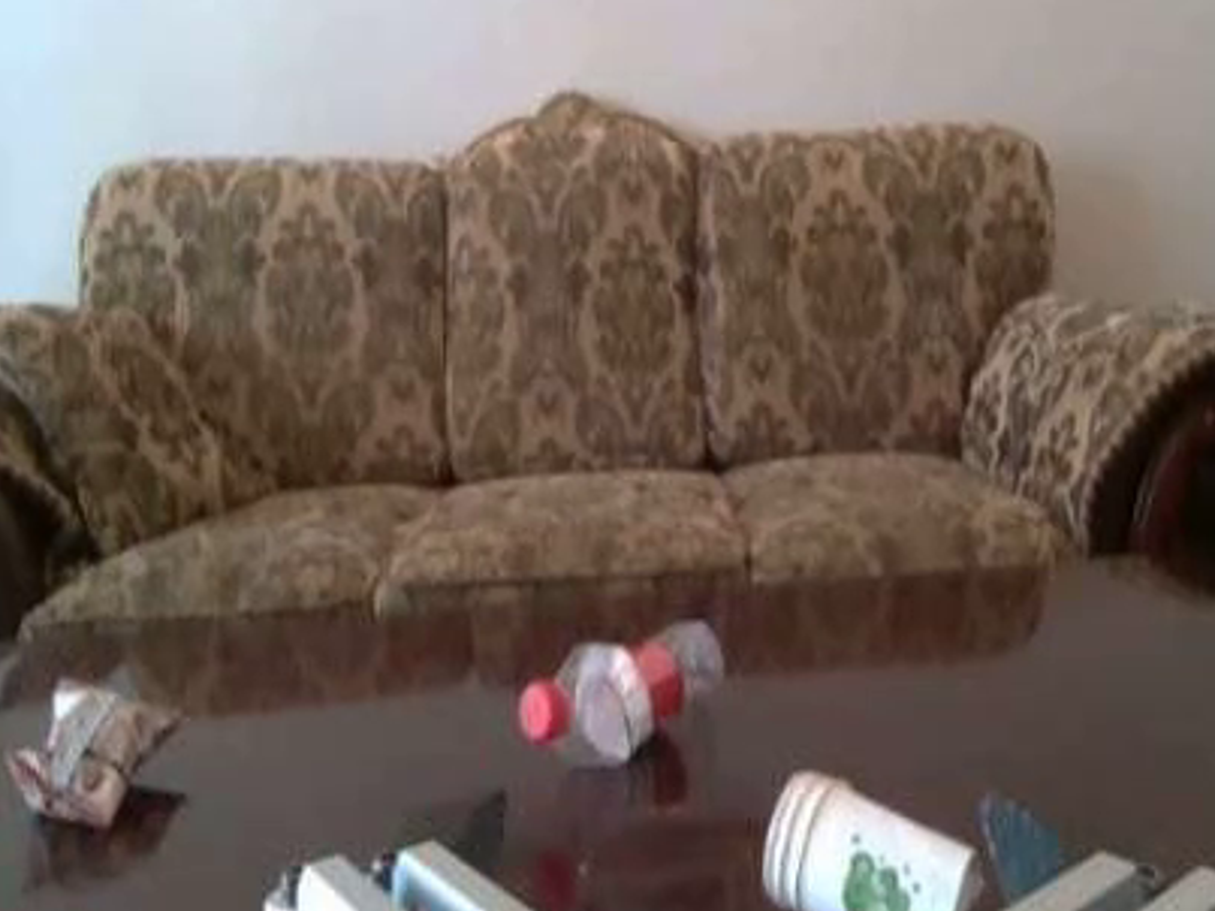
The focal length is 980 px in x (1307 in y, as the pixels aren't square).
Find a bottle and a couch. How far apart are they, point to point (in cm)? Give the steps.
Bottle: at (607, 698), depth ≈ 69.1 cm
Couch: at (601, 345), depth ≈ 199.0 cm
Gap across the image ≈ 34.7 cm
Depth gap = 199.0 - 69.1 = 129.9 cm
Total distance = sqrt(gap across the image^2 + depth gap^2) = sqrt(34.7^2 + 129.9^2) = 134.5 cm
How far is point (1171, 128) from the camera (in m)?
2.31
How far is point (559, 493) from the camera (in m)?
1.73
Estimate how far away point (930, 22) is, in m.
2.26
